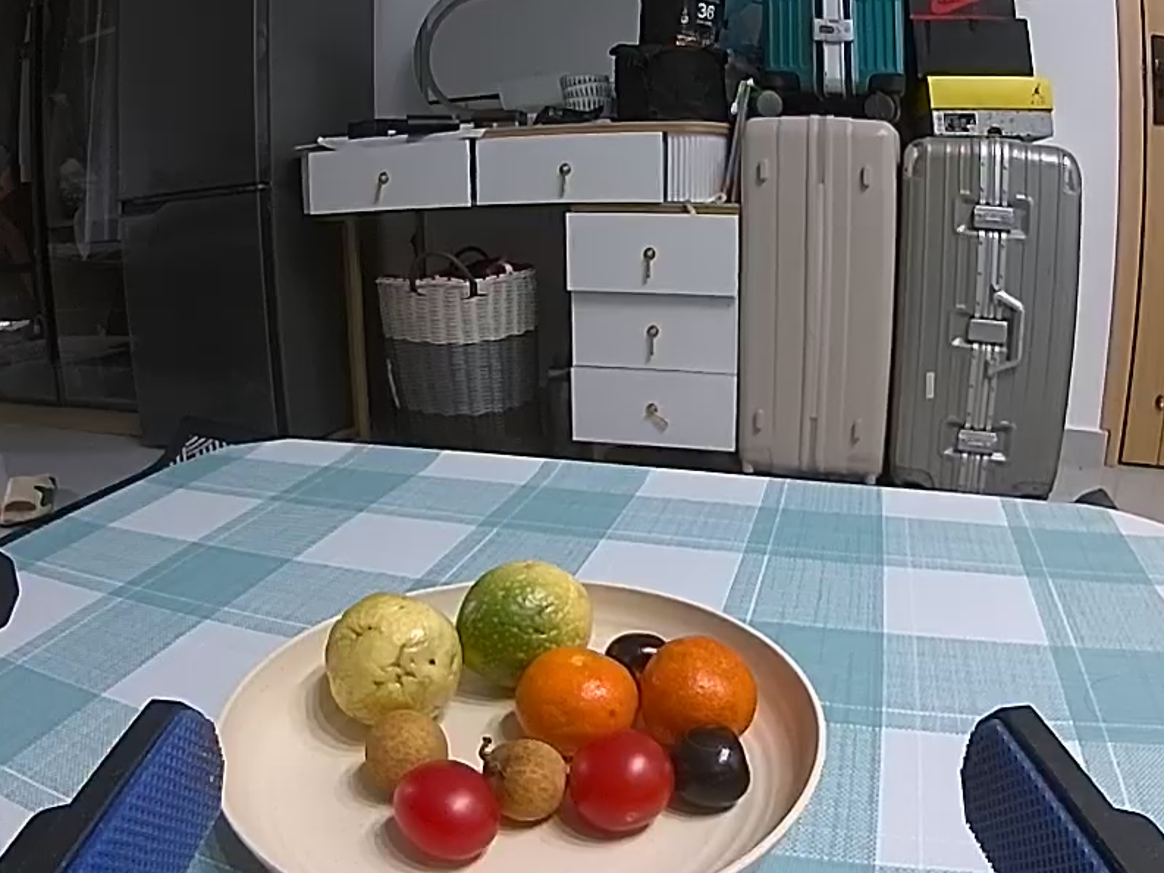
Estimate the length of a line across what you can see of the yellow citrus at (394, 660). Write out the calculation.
Physical size: about 4.8 cm
Edge pixels: (325, 660), (461, 660)
Apparent size = 461 - 325 = 136 px
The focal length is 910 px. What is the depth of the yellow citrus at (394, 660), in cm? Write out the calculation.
Distance from the camera = focal length * physical size / apparent size = 910 * 4.8 / 136 = 32.1 cm
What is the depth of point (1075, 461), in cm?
221.1
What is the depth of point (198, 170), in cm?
207.9
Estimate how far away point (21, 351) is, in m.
2.640
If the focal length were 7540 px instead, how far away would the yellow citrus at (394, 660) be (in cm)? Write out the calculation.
Distance from the camera = focal length * physical size / apparent size = 7540 * 4.8 / 136 = 266.1 cm
